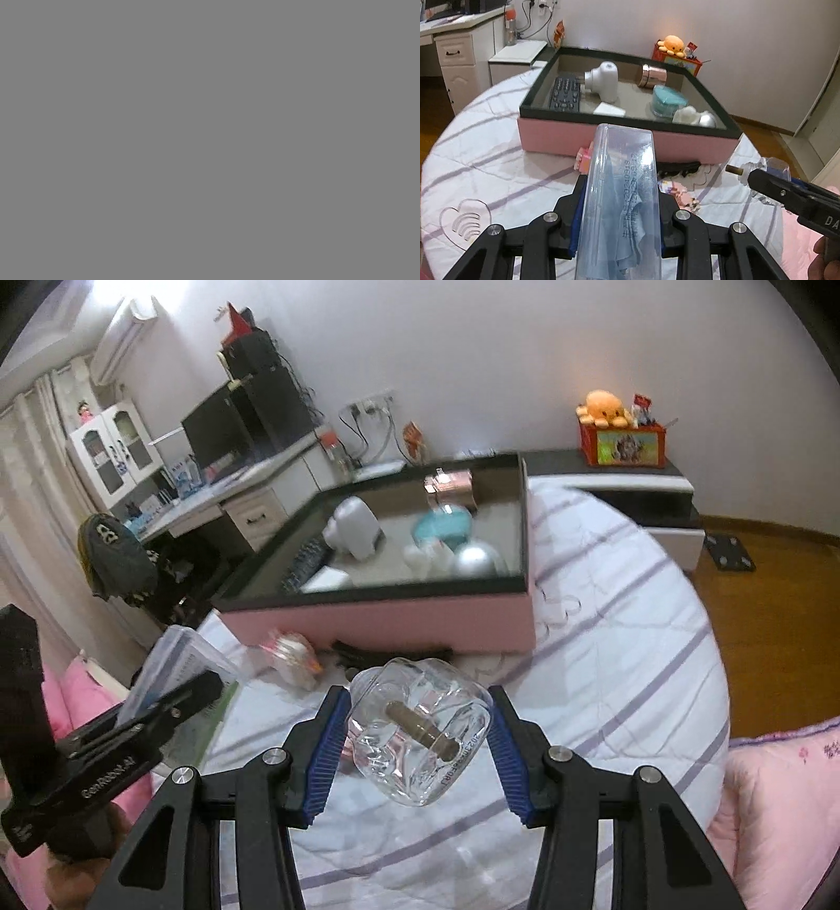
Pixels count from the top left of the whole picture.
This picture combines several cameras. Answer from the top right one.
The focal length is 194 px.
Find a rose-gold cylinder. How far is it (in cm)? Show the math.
Position in the image: (652, 76)
Edges: (650, 89), (656, 66)
Apparent size = sqrt((656 - 650)^2 + (89 - 66)^2) = 24 px
Physical size: about 4.7 cm
Depth = focal length * physical size / apparent size = 194 * 4.7 / 24 = 38.0 cm
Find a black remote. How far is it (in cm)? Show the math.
Position in the image: (565, 95)
Edges: (550, 91), (580, 93)
Apparent size = sqrt((580 - 550)^2 + (93 - 91)^2) = 30 px
Physical size: about 4.7 cm
Depth = focal length * physical size / apparent size = 194 * 4.7 / 30 = 30.4 cm
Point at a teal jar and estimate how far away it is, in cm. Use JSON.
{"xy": [669, 101], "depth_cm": 29.8}
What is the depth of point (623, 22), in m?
1.229
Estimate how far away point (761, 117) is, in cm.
189.0
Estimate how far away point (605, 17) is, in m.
1.200
